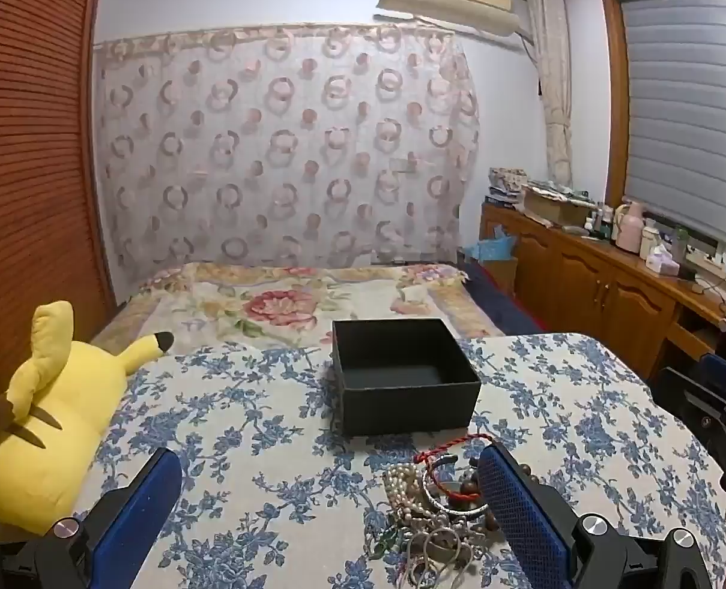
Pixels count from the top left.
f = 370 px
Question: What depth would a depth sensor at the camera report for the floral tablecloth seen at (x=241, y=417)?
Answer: About 0.340 meters

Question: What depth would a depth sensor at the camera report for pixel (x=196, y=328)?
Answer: About 1.031 meters

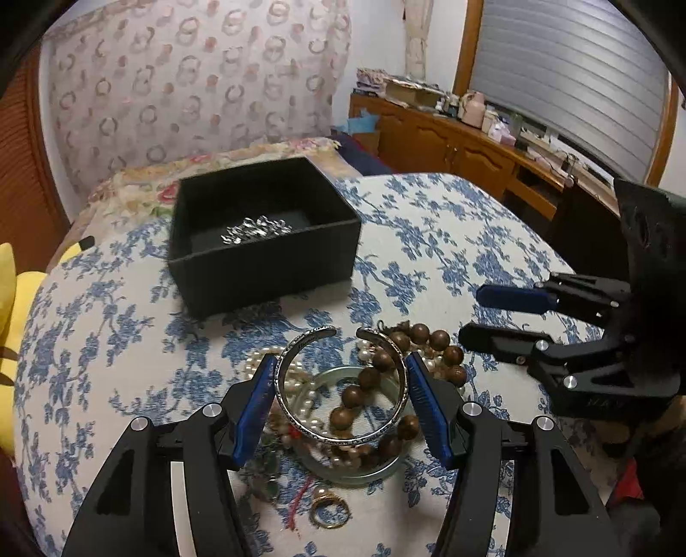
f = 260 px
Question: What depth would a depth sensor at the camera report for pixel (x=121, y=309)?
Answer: About 0.165 meters

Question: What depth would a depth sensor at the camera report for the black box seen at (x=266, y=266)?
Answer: About 0.163 meters

